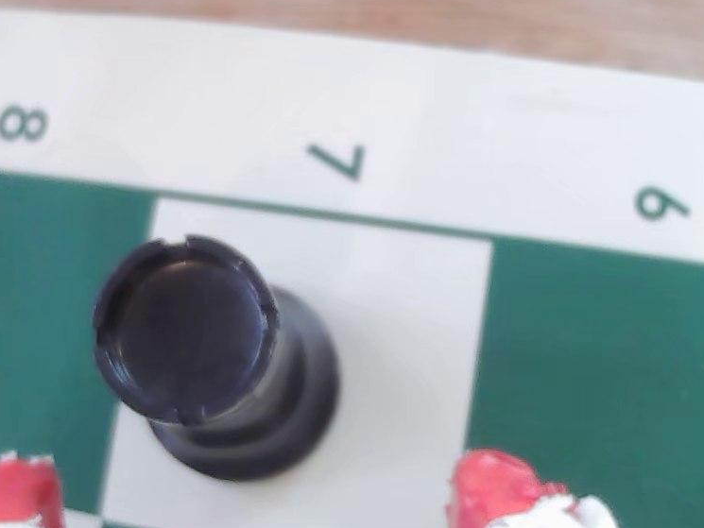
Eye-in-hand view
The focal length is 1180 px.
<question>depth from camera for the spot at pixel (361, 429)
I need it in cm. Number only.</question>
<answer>12.4</answer>
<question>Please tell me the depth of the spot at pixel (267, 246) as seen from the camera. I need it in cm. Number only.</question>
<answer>13.0</answer>
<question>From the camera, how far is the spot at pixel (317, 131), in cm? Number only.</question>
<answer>13.3</answer>
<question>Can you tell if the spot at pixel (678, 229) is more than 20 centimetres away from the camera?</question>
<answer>no</answer>
